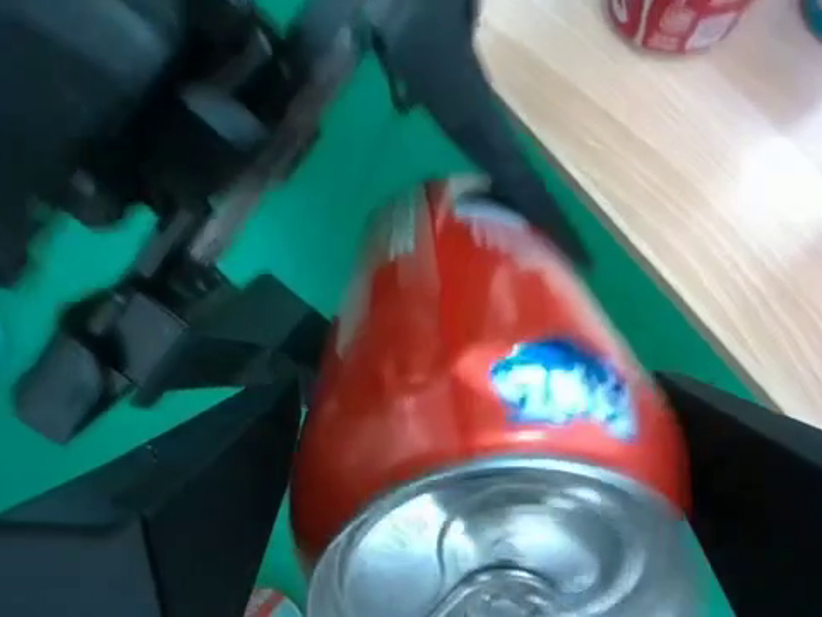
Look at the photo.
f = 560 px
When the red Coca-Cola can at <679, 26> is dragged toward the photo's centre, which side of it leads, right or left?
left
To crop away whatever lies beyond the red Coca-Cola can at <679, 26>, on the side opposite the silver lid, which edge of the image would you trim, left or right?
right
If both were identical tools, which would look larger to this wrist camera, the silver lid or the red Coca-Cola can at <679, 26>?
the silver lid
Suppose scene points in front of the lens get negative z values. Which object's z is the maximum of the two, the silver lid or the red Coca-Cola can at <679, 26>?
the silver lid
